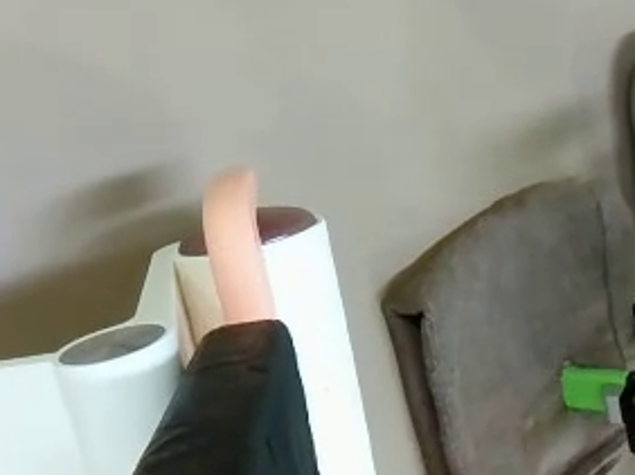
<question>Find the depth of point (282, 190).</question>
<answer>29.4 cm</answer>
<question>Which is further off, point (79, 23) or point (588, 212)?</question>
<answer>point (588, 212)</answer>
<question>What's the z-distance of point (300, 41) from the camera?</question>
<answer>30.0 cm</answer>
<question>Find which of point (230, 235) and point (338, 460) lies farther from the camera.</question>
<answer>point (338, 460)</answer>
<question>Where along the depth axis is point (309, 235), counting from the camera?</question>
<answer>22.6 cm</answer>
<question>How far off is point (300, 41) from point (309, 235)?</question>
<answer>10.3 cm</answer>
